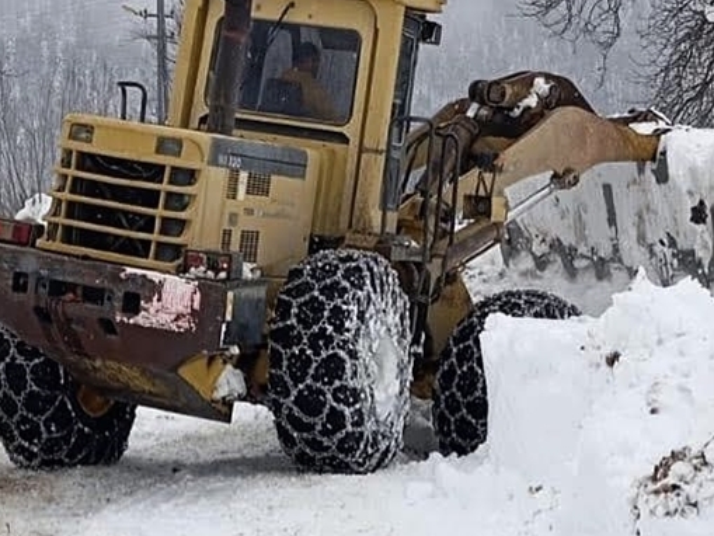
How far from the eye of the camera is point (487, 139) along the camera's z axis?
11.0 metres

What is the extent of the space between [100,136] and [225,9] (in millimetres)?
1171

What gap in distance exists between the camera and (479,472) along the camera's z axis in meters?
8.04

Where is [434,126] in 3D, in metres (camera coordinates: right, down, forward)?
(0.50, -0.91, 10.38)

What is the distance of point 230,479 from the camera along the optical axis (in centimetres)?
922

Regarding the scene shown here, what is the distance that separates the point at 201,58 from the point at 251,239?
5.48 ft

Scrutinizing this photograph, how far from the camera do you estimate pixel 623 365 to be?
7.29 metres

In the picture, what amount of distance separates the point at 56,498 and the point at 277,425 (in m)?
1.28

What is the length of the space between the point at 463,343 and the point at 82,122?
8.99ft

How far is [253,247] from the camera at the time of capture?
9.09 m

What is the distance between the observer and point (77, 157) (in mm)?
8888

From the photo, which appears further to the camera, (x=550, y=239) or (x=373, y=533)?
(x=550, y=239)

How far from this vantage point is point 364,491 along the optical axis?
846cm

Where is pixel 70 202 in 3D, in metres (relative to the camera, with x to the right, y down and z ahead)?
(-1.59, -0.36, 8.88)

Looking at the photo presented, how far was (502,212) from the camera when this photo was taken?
415 inches

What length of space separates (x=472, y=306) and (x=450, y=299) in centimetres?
15

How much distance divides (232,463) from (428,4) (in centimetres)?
309

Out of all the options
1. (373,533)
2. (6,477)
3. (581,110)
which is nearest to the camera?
(373,533)

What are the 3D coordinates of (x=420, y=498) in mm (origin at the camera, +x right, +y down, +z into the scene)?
(310, 1135, 8027)

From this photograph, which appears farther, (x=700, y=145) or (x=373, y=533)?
(x=700, y=145)

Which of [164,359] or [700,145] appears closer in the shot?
[164,359]

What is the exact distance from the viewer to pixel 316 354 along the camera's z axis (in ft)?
28.6

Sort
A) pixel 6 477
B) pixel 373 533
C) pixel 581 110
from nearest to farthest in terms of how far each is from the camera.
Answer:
pixel 373 533 < pixel 6 477 < pixel 581 110
